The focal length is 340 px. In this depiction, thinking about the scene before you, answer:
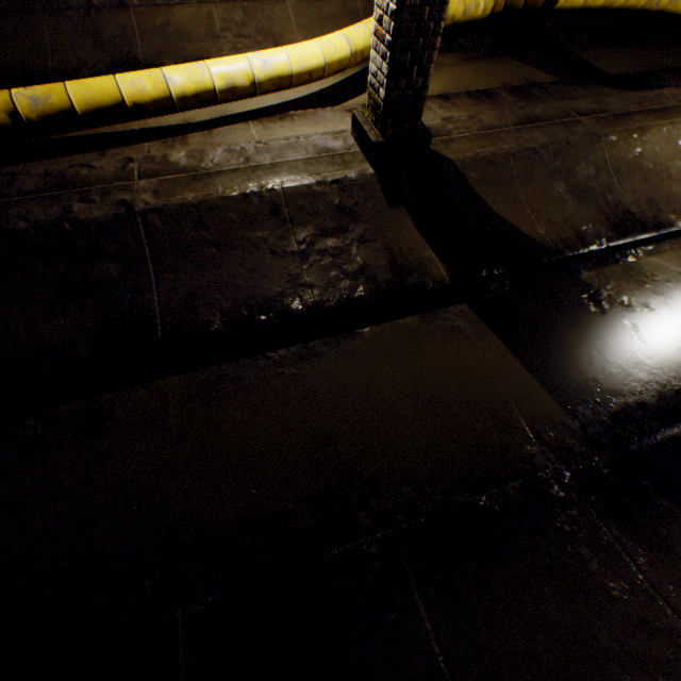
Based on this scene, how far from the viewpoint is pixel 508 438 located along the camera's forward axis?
99.5 inches

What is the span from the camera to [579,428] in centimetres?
259

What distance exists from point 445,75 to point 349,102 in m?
1.95

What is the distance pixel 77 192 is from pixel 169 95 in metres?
1.67

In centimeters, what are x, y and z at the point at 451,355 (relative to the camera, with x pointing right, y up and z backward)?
(94, -13, -288)

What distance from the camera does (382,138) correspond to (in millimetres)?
3266

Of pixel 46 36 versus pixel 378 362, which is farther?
pixel 46 36

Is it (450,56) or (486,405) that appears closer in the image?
(486,405)

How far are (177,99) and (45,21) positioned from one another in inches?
139

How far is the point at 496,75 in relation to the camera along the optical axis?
577 centimetres

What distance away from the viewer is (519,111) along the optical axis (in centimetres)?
415

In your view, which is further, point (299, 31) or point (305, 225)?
point (299, 31)

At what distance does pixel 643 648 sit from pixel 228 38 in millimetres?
8284

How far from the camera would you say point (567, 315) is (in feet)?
10.3

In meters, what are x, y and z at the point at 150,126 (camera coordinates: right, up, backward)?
(-2.51, 2.84, -4.50)

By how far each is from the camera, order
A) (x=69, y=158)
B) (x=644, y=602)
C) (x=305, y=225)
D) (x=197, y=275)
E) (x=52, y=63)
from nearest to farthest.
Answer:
(x=644, y=602) → (x=197, y=275) → (x=305, y=225) → (x=69, y=158) → (x=52, y=63)

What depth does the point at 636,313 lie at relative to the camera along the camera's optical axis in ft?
10.5

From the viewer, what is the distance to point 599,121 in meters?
4.10

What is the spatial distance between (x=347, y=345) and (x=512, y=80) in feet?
19.4

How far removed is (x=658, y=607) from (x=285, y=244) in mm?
3480

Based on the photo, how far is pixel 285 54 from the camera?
415 centimetres

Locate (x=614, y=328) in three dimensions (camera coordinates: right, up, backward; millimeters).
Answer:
(2494, 111, -3100)

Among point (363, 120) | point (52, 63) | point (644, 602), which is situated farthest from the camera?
point (52, 63)
